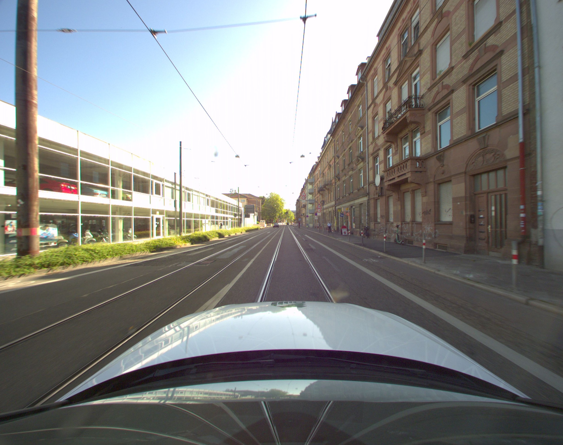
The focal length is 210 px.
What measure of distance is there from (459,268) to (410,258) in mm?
2055

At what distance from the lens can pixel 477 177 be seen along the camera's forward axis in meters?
8.87

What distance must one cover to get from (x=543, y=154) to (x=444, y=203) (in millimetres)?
4415

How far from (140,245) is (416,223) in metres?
15.7

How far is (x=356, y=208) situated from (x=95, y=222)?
42574 millimetres

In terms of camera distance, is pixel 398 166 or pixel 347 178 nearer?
pixel 398 166

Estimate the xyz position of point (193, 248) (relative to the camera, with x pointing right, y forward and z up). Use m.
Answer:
(-5.67, 12.99, -1.67)

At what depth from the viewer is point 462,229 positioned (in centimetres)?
915

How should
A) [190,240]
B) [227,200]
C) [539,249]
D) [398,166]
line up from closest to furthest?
[539,249], [398,166], [190,240], [227,200]

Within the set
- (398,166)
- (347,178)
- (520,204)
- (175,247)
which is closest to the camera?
(520,204)

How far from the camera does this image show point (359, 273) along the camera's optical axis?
6.33 meters

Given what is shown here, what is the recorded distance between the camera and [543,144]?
20.3 ft

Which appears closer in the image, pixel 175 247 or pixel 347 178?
pixel 175 247

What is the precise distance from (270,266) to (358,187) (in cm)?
1769

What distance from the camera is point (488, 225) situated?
8341mm

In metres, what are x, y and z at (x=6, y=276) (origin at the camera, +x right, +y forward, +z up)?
(-8.41, 6.34, -1.63)

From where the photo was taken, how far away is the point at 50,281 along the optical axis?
19.4 ft

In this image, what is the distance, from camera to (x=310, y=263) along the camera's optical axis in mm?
7938

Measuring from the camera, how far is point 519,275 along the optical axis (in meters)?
5.57

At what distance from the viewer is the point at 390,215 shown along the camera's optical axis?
52.2ft

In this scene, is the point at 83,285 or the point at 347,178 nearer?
the point at 83,285

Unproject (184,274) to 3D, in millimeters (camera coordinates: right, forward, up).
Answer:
(-3045, 6344, -1577)

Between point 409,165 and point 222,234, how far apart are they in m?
19.3
